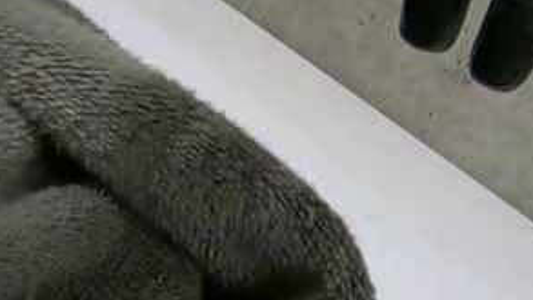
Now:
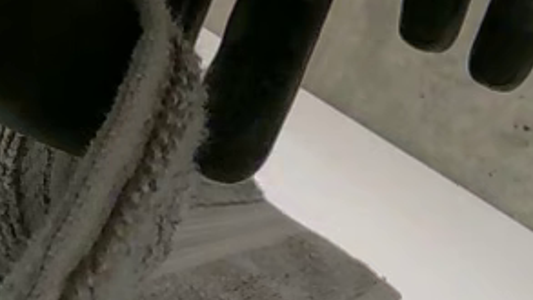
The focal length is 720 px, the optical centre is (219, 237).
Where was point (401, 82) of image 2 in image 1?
[341, 9]
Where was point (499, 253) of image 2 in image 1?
[431, 203]
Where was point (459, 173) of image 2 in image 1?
[397, 111]
